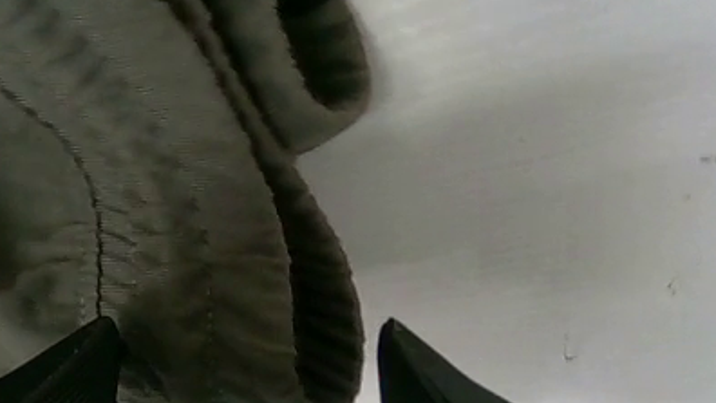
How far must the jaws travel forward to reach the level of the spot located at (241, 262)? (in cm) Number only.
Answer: 1.1
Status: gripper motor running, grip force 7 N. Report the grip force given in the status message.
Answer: 7 N.
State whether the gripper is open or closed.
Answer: Open.
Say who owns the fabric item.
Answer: Can't tell from the photo.
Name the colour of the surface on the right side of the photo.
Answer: White or light grey.
